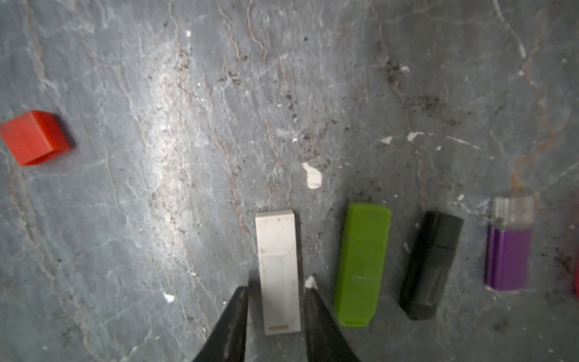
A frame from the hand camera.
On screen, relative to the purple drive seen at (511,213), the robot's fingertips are lower.
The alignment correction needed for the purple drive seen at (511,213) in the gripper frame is 11.5 centimeters right and 2.9 centimeters up.
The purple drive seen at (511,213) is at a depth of 10.1 centimeters.
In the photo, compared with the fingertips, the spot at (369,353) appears lower.
